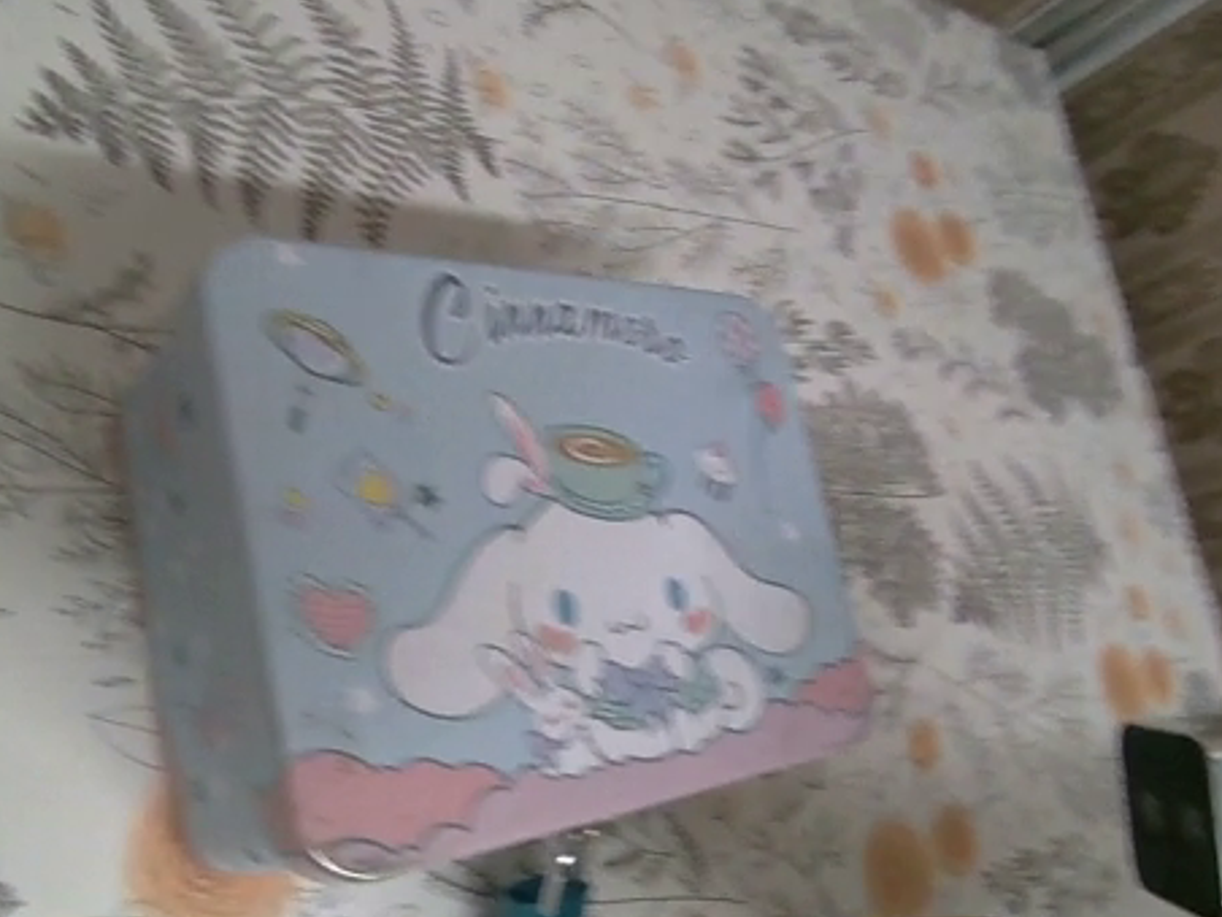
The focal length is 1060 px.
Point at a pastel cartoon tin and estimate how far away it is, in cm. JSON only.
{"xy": [487, 547], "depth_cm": 22.4}
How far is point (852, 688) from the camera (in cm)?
28.2
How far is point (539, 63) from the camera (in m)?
0.39
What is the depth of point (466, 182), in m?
0.35
